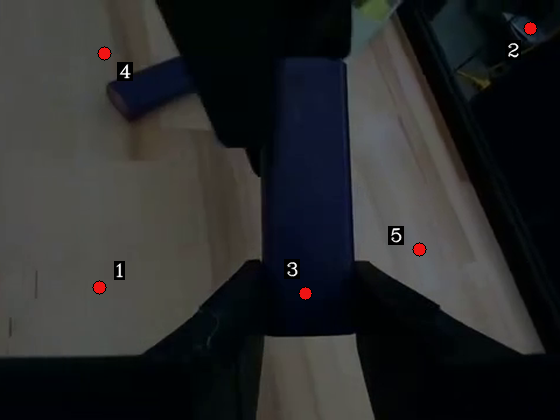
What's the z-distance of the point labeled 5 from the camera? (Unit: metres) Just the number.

0.306

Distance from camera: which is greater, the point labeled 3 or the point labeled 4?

point labeled 4

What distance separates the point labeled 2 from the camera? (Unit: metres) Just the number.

2.408

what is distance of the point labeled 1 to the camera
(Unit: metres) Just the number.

0.196

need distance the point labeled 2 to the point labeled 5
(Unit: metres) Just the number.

2.818

